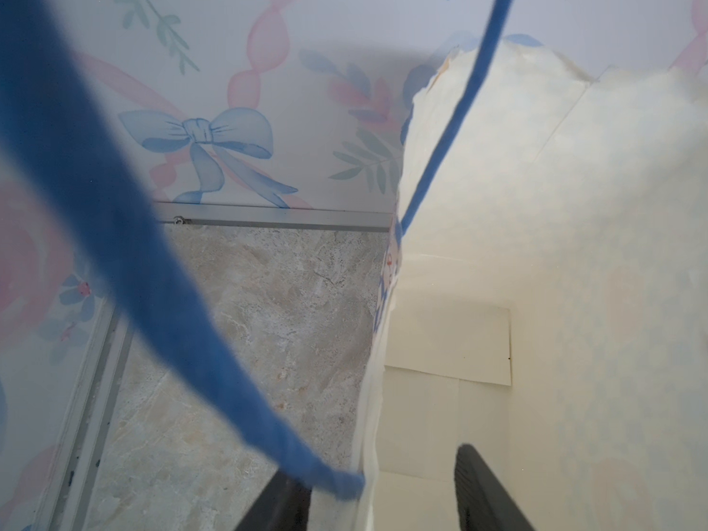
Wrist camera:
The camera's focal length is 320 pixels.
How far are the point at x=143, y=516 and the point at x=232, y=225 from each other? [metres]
About 0.284 m.
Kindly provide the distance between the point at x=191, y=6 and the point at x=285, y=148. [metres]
~0.133 m
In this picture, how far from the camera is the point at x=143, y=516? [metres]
About 0.294 m.
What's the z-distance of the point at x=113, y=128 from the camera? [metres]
Estimated at 0.350 m.
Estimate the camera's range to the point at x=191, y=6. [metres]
The point at x=191, y=6 sits about 0.253 m away.
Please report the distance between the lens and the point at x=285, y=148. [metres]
Somewhere near 0.365 m.
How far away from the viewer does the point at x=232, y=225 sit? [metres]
I'd estimate 0.419 m.
